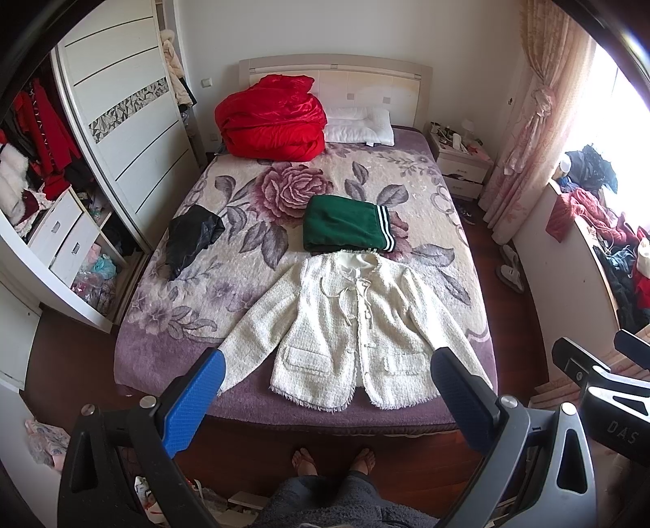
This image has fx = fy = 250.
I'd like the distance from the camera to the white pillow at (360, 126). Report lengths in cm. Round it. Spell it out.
One hundred twenty-eight centimetres.
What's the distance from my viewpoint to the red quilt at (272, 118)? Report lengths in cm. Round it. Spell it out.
One hundred two centimetres.
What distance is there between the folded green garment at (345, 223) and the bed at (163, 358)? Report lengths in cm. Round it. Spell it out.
Eighty centimetres.
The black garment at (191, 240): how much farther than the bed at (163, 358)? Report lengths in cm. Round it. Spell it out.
Twenty-one centimetres.
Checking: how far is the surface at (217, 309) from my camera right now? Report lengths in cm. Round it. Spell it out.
Seventy-nine centimetres.
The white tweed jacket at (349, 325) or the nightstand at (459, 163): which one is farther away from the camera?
The nightstand.
